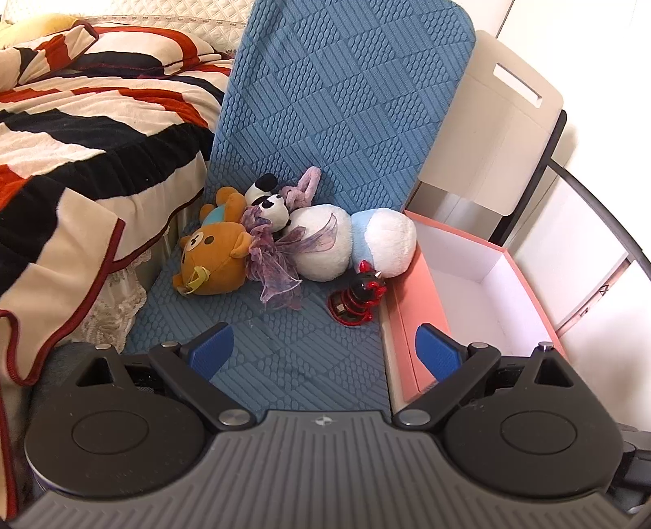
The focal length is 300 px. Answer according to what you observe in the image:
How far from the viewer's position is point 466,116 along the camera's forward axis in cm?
53.0

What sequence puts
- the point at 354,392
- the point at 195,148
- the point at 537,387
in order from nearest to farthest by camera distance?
the point at 537,387, the point at 354,392, the point at 195,148

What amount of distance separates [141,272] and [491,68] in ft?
2.393

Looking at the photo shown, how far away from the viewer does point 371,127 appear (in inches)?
19.20

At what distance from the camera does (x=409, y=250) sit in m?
0.496

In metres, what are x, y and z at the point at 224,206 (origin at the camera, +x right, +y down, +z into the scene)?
(-0.171, -0.090, 0.487)

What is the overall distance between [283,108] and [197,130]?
0.590ft

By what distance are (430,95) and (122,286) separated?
535mm

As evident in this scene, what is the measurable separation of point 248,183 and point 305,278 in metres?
0.203

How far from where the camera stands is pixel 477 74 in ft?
1.575

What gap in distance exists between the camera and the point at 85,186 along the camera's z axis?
10.58 inches

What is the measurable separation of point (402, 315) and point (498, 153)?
1.385 feet

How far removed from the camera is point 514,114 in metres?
0.529

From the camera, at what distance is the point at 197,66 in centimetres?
79.6

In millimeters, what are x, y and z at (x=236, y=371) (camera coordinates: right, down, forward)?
(-118, 141, 370)

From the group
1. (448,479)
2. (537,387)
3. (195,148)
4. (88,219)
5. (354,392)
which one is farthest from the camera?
(195,148)

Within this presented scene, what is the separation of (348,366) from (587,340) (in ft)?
1.693

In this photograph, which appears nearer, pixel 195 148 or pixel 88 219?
pixel 88 219

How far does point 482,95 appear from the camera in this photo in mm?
505

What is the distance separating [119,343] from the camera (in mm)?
306

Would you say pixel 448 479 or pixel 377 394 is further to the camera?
pixel 377 394

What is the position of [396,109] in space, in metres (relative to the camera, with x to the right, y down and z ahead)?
(0.113, -0.255, 0.468)
